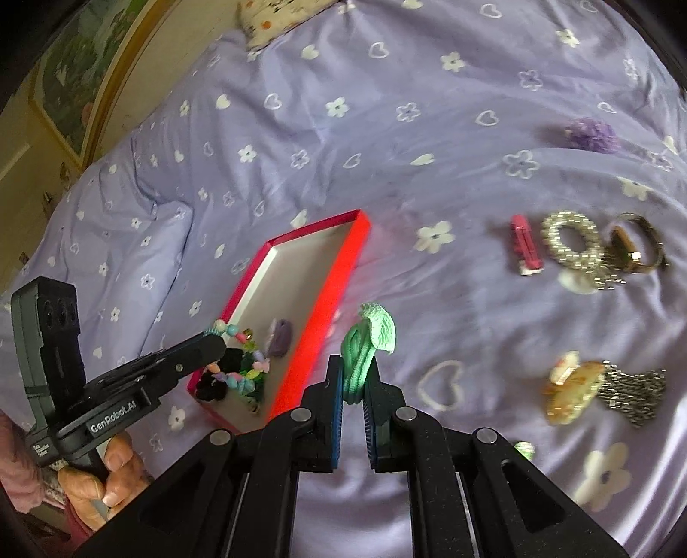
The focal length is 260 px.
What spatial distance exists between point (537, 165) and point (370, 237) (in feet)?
0.737

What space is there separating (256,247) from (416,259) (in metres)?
0.344

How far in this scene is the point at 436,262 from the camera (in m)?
0.238

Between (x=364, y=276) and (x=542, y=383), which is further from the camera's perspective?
(x=364, y=276)

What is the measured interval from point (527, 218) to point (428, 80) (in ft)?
1.145

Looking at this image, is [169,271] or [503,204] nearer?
[503,204]

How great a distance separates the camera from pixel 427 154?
33.4 cm

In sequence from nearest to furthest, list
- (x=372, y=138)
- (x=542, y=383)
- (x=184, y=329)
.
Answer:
(x=542, y=383), (x=372, y=138), (x=184, y=329)

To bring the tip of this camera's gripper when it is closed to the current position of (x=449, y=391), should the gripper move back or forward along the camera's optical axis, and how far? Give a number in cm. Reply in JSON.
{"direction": "forward", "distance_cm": 3.5}

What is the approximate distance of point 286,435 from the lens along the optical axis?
0.068m

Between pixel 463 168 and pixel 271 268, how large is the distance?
0.330 metres

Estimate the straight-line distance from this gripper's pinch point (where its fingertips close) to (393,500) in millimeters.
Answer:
100

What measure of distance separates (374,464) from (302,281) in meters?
0.297

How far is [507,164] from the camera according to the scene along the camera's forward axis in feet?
0.789

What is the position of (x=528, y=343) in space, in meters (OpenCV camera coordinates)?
(0.125, 0.034, 0.151)

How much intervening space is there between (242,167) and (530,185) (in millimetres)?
590

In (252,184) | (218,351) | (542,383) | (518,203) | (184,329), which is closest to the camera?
(542,383)

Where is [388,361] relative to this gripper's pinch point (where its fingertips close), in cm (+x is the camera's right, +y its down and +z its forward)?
(3.0, 1.8, 7.8)

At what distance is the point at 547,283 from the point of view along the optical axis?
16.5cm

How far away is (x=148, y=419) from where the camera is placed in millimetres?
362

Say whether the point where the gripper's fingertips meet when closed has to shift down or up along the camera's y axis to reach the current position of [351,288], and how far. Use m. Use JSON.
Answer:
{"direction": "up", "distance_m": 0.043}

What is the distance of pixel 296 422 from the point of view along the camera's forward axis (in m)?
0.074

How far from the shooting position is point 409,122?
15.32 inches

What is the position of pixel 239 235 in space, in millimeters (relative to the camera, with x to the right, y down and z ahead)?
(-252, -134, 560)

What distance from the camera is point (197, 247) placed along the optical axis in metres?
0.669

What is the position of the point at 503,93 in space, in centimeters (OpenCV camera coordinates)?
(26.1, -34.0, 29.2)

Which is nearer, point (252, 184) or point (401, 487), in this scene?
point (401, 487)
